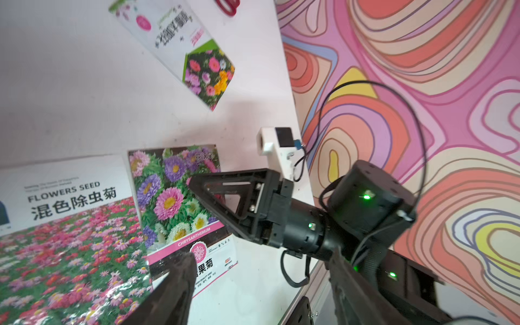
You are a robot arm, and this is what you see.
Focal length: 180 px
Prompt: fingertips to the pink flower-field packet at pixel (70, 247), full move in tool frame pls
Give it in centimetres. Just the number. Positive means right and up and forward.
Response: -16.0, -4.2, 4.3

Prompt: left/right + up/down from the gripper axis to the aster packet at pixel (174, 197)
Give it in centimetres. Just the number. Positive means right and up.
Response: -10.6, -5.1

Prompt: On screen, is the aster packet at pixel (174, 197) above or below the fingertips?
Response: above

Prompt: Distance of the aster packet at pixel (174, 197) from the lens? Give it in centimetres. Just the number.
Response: 22.2

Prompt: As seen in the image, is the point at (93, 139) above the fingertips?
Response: yes

